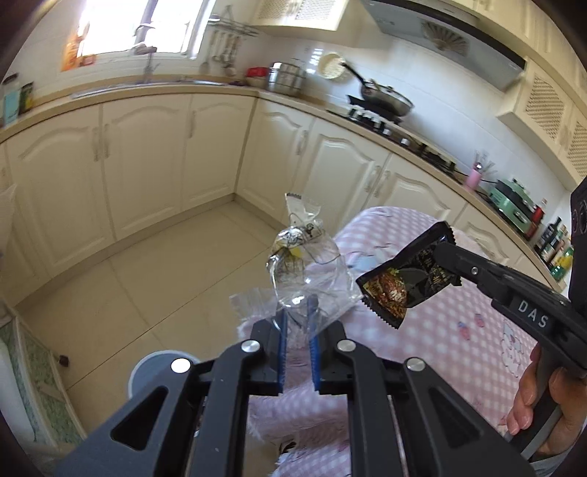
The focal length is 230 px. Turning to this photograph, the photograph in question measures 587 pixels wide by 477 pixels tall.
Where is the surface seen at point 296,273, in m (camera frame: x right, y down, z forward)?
(0.001, 0.016, 0.128)

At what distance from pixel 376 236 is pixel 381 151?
0.734m

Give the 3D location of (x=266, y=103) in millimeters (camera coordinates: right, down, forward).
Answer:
(-165, -791, 1078)

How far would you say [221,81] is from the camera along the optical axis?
129.6 centimetres

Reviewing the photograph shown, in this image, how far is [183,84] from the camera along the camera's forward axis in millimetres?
699

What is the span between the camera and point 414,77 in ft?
3.314

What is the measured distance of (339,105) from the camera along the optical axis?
54.22 inches

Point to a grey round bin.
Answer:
[157,367]

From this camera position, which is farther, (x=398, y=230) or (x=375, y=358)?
(x=398, y=230)

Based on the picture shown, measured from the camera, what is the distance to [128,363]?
1.919ft

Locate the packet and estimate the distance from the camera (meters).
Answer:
[407,279], 0.163 meters

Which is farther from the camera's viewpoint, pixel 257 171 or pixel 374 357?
pixel 257 171

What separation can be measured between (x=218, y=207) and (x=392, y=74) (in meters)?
1.512

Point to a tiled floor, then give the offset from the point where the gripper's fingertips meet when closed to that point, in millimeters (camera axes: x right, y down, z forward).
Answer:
[146, 275], offset (-704, 111, 764)

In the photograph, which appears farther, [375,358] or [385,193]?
[385,193]

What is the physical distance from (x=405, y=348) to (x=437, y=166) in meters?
1.083

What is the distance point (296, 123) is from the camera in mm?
1048

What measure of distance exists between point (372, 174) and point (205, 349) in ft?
3.387

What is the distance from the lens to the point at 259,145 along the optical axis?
4.033ft

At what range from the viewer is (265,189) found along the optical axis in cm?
134.3

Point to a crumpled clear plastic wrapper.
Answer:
[301, 257]
